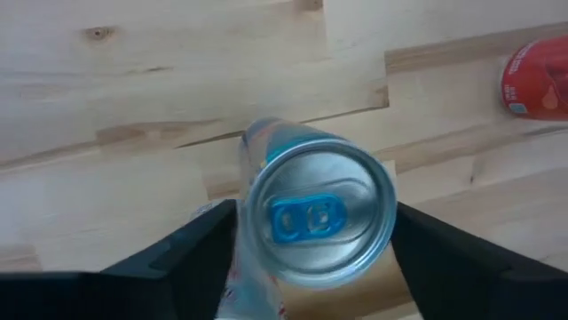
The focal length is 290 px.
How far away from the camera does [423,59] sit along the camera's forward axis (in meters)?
0.230

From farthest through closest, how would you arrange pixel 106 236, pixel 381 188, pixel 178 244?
1. pixel 106 236
2. pixel 381 188
3. pixel 178 244

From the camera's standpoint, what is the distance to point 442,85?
9.36 inches

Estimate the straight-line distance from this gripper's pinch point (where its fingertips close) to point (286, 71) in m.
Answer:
0.136

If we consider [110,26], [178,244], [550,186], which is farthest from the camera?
[550,186]

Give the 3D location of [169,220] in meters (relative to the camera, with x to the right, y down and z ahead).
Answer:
(-0.091, 0.044, 0.221)

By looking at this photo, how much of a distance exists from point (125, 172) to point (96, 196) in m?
0.028

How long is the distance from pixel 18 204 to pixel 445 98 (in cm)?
33.6

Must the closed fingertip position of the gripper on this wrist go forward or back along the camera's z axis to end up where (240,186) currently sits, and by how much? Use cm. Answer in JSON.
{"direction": "forward", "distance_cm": 11.5}

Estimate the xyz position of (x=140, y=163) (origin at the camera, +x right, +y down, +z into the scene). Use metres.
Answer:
(-0.107, 0.000, 0.209)

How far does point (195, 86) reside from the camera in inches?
8.09

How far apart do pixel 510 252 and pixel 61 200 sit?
0.256 m

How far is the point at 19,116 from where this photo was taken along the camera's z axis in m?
0.191

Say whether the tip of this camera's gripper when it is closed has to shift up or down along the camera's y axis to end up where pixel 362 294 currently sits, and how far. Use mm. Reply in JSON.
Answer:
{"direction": "down", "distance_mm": 103}

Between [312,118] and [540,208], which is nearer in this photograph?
[312,118]

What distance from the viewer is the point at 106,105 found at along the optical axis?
19.8 centimetres

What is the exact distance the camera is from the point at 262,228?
0.089 meters

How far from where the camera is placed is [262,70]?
211mm

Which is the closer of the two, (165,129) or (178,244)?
(178,244)

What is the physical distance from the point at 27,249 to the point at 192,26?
201mm

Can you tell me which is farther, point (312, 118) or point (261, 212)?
point (312, 118)

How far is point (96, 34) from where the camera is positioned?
189mm

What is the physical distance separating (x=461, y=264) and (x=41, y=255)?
0.269 meters

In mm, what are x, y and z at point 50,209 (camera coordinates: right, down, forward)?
(-171, 34, 205)

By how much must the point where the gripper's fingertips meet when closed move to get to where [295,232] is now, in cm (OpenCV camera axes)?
(-0.7, 0.3, -1.9)

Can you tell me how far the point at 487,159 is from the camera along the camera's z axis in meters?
0.260

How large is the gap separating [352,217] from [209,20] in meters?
0.174
